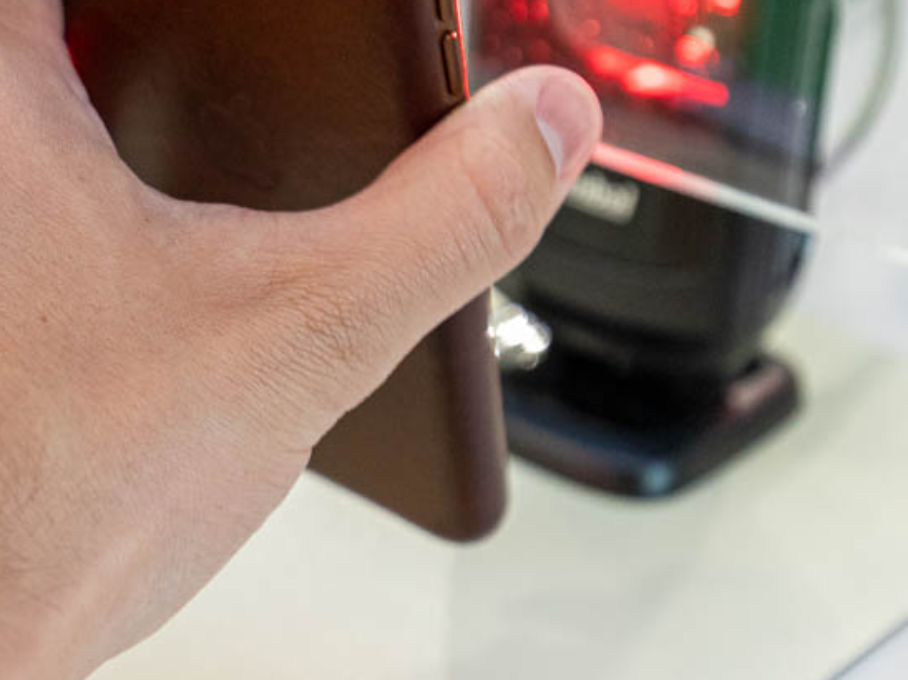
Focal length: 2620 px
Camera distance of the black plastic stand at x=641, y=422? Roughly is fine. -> 22 in
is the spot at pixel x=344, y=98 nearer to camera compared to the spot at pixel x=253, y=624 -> Yes
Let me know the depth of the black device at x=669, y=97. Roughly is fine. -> 22 in
